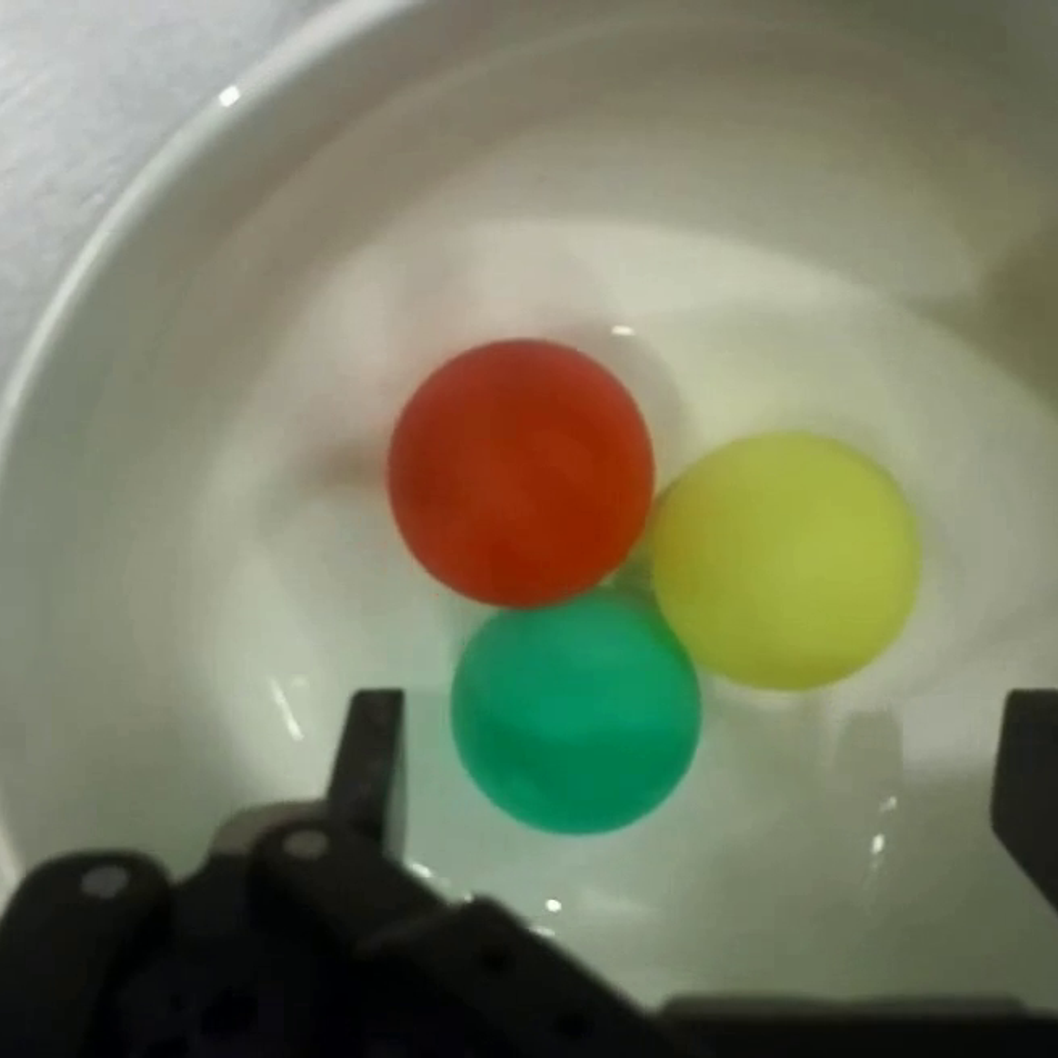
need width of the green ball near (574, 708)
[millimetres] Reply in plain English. Width-wise, the green ball near (574, 708) comes in at 41 mm.
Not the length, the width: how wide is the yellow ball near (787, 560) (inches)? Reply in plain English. Width-wise, the yellow ball near (787, 560) comes in at 1.6 in.
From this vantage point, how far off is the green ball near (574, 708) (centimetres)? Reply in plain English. The distance from the camera to the green ball near (574, 708) is 18.9 cm.
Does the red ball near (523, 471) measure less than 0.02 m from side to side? no
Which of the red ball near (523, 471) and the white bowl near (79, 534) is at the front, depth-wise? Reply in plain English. Comparing how far the red ball near (523, 471) and the white bowl near (79, 534) are from the camera, the nearer is the white bowl.
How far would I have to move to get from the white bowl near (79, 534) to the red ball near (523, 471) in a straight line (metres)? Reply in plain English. The real-world distance between the white bowl near (79, 534) and the red ball near (523, 471) is approximately 0.064 m.
